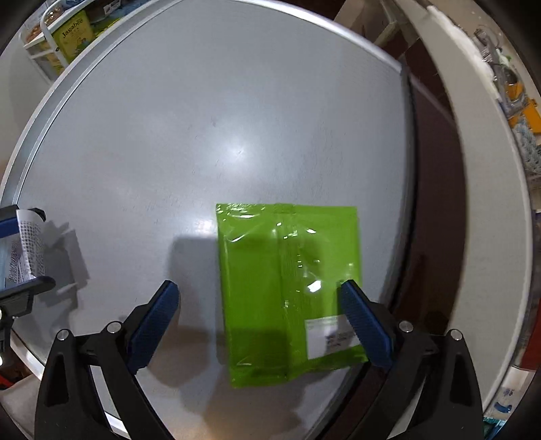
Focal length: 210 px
Give the 3D distance separating the spot at (293, 183) and the spot at (99, 321). Reply in plain English.
Answer:
The Euclidean distance from the spot at (293, 183) to the spot at (99, 321) measures 15.1 cm.
please estimate depth for the spot at (181, 341)
Reply in plain English.
Answer:
The spot at (181, 341) appears at a camera distance of 10.1 cm.
Which one is more distant from the lens: the spot at (293, 183) or the spot at (285, 354)? Reply in plain English.
Answer:
Between the spot at (293, 183) and the spot at (285, 354), the one lying at greater depth is the spot at (293, 183).
Tell me the distance between the camera and the spot at (99, 321). Reply in plain English.
Answer:
The spot at (99, 321) lies at roughly 9.2 cm from the camera.
Say the depth of the spot at (303, 368). Reply in plain English.
Answer:
The estimated depth of the spot at (303, 368) from the camera is 9.6 cm.
depth of the spot at (314, 214)
Reply in plain English.
Answer:
Looking through the camera, the spot at (314, 214) is about 11.4 cm away.
